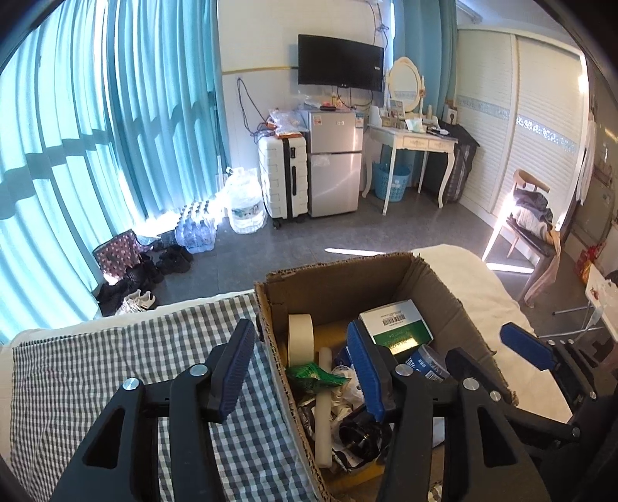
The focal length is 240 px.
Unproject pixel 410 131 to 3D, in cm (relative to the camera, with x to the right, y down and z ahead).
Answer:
(84.5, -101.4, 146.5)

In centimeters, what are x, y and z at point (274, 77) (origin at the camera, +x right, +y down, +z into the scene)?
(-17.8, -136.1, 132.3)

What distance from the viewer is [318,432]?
0.215 m

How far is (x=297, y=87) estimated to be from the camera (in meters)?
1.411

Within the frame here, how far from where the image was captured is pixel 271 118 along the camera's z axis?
4.456 ft

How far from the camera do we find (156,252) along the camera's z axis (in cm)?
142.2

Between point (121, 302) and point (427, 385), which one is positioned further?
point (121, 302)

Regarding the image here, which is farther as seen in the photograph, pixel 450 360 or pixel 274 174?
pixel 274 174

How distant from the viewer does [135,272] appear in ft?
3.830

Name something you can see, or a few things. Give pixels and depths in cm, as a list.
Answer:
- checked cloth [116, 347]: 33.6 cm

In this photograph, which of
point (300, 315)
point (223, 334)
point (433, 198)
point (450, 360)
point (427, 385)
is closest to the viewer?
point (427, 385)

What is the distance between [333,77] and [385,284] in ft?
5.762

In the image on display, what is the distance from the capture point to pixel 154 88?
114.0cm

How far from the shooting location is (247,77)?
4.192 feet

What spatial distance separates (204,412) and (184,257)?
1.521 meters

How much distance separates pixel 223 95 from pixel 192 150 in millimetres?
491

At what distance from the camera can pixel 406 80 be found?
1.412 m

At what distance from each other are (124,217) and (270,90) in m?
1.492
